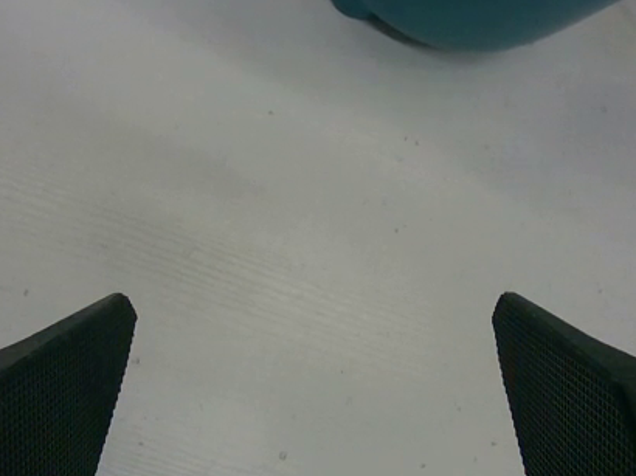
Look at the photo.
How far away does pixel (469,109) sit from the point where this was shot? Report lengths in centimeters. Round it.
About 39 cm.
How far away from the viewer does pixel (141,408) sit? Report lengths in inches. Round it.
About 12 in.
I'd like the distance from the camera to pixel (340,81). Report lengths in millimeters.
About 364 mm.
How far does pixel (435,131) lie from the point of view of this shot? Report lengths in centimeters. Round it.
About 38 cm.
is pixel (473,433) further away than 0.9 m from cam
No.
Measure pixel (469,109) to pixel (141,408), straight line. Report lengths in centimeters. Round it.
About 27 cm.
